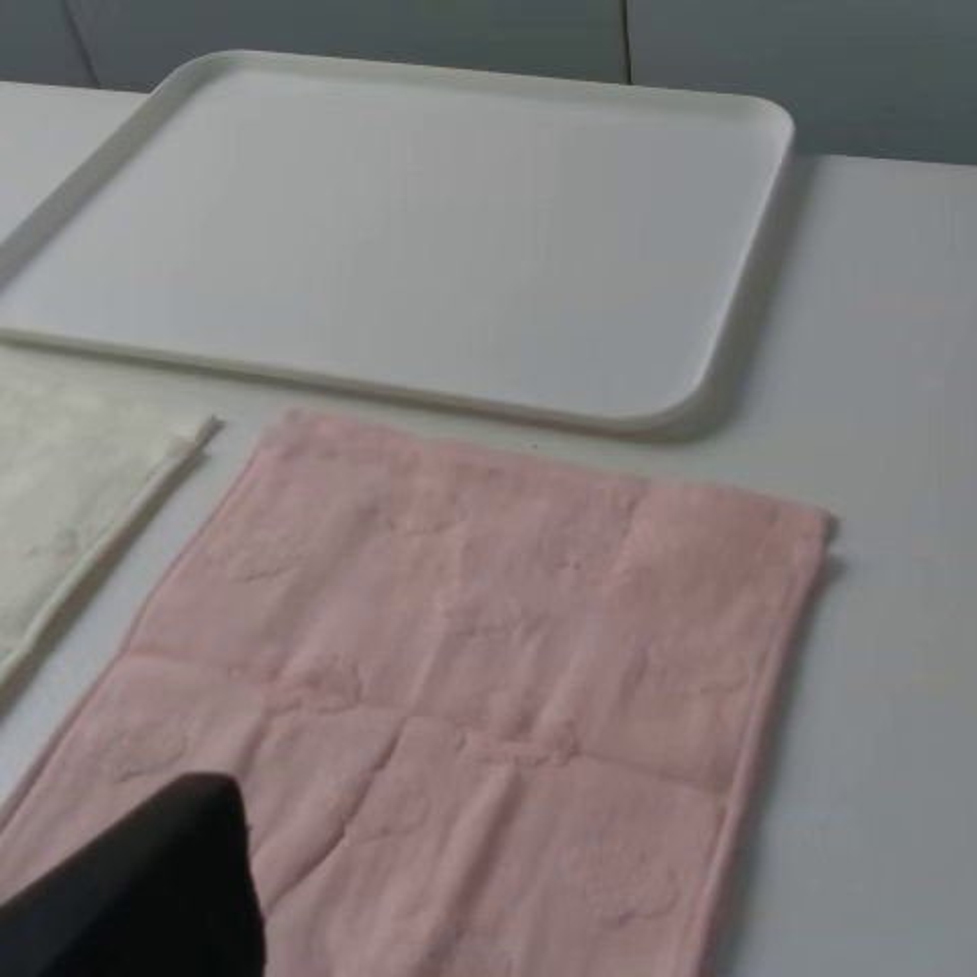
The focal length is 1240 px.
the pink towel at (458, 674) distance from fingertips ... 32.4 centimetres
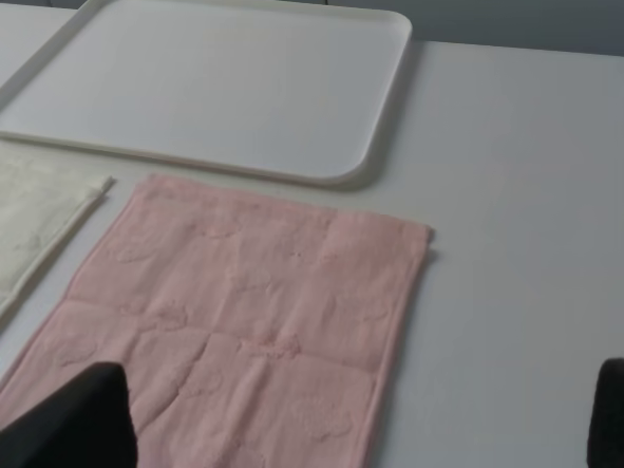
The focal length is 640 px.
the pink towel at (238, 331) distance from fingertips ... 31.4 centimetres
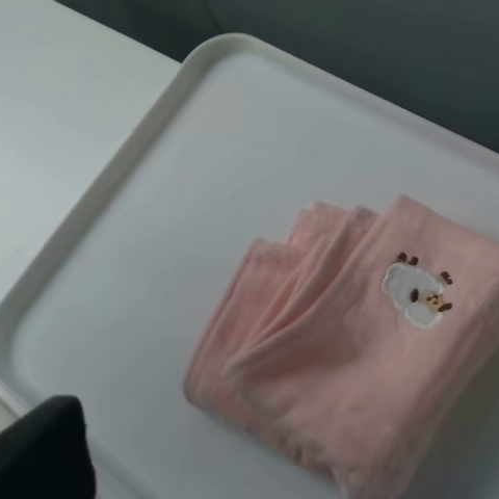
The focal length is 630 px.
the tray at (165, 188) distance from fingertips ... 33.8 centimetres
